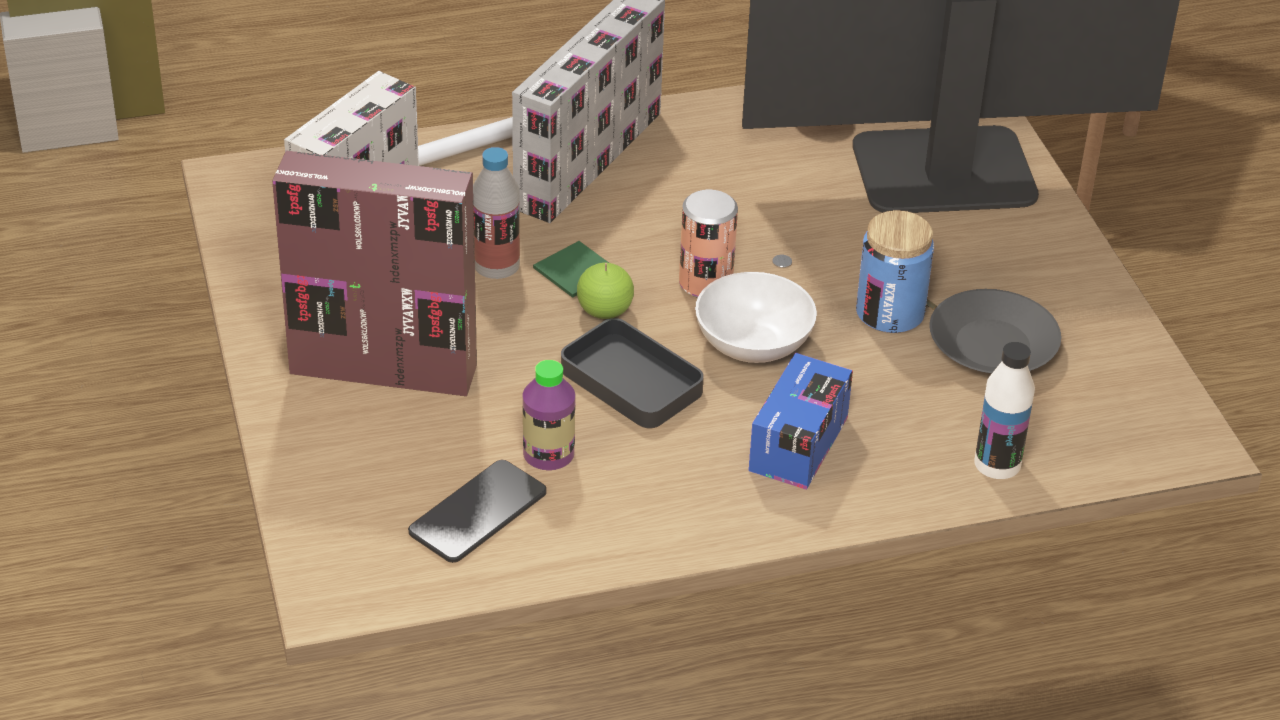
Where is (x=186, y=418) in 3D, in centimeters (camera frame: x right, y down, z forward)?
(-76.0, 9.8, 407.7)

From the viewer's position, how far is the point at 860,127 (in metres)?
3.22

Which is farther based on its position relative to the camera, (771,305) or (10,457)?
(10,457)

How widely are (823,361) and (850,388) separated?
0.144 ft

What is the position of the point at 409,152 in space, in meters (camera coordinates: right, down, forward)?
(-0.278, -0.250, 2.935)

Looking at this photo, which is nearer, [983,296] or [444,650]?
[983,296]

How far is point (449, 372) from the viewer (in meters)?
2.78

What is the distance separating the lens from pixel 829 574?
3845 mm

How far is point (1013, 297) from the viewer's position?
293.2 cm

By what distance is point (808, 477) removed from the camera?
105.95 inches

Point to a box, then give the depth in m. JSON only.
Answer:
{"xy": [587, 105], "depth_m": 3.023}

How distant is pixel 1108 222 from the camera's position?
4.55 metres

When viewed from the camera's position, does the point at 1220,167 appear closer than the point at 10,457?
No

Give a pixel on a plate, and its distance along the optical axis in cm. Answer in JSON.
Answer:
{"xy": [992, 325], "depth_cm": 291.8}

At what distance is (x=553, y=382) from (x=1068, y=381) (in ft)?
2.07

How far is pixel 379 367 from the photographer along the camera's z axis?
279.4 centimetres

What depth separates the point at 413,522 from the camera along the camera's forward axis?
2636 millimetres

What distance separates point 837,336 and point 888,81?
0.36 meters

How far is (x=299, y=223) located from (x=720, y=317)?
533mm
